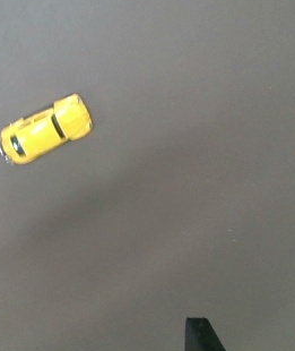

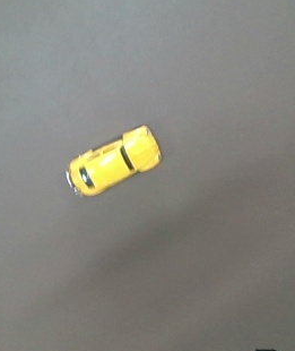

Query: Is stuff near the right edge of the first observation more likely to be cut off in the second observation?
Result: yes
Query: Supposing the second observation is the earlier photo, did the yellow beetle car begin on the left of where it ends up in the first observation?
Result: no
